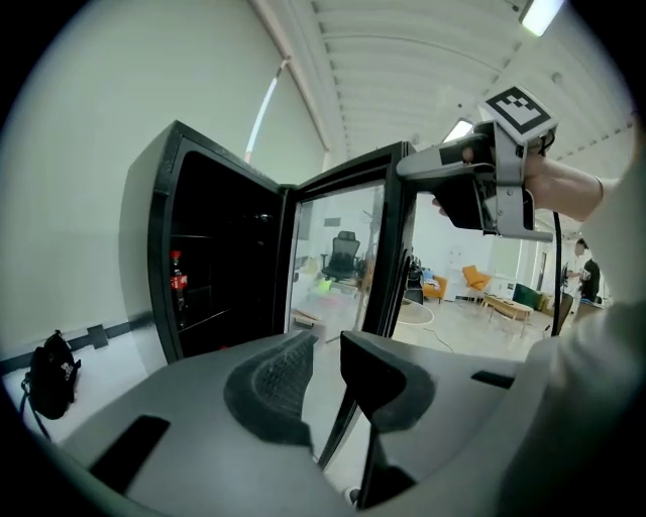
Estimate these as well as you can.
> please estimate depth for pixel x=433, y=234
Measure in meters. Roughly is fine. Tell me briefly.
Seen from the camera, pixel x=433, y=234 lies at a depth of 3.09 m.
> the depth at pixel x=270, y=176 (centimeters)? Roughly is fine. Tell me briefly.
Along the camera's viewing axis, pixel x=270, y=176 is 120 cm out.
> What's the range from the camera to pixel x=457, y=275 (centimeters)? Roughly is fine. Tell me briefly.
The camera is separated from pixel x=457, y=275 by 300 cm.
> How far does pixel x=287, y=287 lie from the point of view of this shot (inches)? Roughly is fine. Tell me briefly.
The depth of pixel x=287, y=287 is 20 in.
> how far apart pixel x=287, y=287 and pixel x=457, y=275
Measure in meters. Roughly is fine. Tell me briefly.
The direct distance between pixel x=287, y=287 and pixel x=457, y=275 works out to 4.18 m.
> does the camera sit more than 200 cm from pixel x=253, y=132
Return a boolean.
false
